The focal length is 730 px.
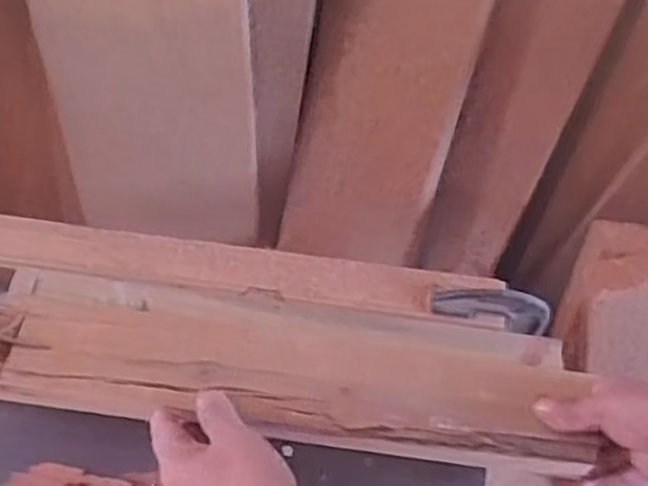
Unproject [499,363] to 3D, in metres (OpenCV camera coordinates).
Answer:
(0.137, 0.094, 0.572)

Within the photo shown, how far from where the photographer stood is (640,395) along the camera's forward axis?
49.2 cm

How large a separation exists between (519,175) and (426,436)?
0.359m

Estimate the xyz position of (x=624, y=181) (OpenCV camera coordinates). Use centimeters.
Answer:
(32.0, -6.5, 78.2)

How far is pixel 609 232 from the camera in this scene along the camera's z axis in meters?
0.728

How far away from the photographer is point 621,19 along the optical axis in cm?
69.3

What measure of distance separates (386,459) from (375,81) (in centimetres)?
38.9

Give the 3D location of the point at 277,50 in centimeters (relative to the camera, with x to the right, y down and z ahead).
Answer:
(-4.9, -20.6, 78.3)

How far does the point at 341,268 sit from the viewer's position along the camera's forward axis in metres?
0.632

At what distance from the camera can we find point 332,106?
825 millimetres

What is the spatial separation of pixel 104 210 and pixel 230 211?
6.43 inches

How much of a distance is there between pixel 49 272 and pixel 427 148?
1.279ft

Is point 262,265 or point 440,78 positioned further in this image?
point 440,78

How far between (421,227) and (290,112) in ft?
0.656

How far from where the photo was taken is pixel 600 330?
2.328ft

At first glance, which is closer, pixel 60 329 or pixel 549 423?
pixel 549 423

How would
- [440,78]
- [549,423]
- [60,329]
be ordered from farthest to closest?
[440,78] → [60,329] → [549,423]

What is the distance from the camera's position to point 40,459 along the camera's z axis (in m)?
0.591

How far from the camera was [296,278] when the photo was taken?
0.625 metres

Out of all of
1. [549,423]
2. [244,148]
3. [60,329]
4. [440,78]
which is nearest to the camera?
[549,423]

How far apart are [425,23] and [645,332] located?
1.205 feet

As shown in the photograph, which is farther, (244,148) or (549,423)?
(244,148)

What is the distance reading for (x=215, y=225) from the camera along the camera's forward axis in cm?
94.2
